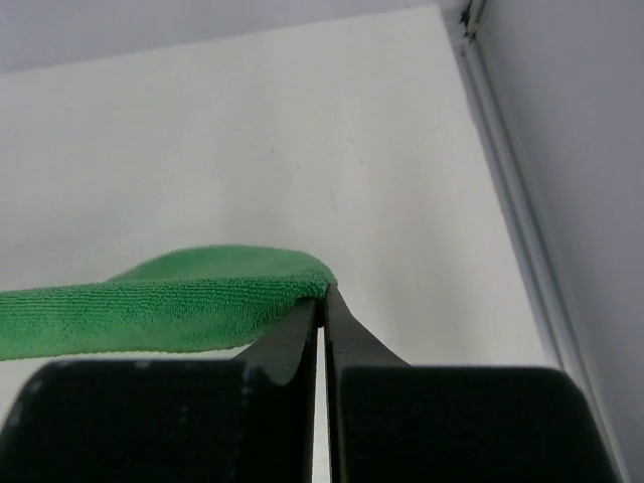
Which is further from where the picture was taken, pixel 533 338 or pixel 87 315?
pixel 533 338

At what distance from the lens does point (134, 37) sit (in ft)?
1.921

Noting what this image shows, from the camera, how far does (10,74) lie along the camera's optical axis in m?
0.607

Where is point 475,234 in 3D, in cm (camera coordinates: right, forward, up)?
(17.7, 47.9, 0.6)

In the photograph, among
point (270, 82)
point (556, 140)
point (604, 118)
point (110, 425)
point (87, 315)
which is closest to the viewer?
point (110, 425)

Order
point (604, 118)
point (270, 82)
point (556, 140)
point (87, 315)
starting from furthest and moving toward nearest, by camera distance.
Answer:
point (270, 82) → point (556, 140) → point (604, 118) → point (87, 315)

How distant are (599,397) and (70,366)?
544 mm

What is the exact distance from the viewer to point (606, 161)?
0.415 metres

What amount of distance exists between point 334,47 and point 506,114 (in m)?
0.268

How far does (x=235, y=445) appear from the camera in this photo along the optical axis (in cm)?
3.1

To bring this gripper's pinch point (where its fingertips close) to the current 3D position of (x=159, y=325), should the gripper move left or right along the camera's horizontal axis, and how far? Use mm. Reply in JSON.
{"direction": "left", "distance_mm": 61}

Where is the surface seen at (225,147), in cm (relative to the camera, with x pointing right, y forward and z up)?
(-14.3, 54.1, 12.7)

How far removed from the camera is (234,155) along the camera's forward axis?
536 mm

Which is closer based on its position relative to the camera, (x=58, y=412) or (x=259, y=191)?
(x=58, y=412)

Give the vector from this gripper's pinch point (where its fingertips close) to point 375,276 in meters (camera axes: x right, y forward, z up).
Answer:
(0.056, 0.324, -0.027)

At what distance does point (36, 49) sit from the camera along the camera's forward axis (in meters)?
0.583

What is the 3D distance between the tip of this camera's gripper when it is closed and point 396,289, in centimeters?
33.0

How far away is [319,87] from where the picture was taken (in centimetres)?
56.7

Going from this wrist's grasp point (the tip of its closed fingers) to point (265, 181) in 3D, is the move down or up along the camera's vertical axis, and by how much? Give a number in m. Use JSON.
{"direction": "up", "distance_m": 0.094}

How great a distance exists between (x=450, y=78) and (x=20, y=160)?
2.057 feet

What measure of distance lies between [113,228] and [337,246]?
0.295m

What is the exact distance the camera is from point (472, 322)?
44.8 centimetres

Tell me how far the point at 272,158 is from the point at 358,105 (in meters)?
0.144

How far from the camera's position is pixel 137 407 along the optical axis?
0.106 ft

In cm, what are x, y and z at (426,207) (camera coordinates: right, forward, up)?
(12.0, 49.6, 4.0)

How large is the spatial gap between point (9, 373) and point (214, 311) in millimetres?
495

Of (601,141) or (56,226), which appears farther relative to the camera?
(56,226)
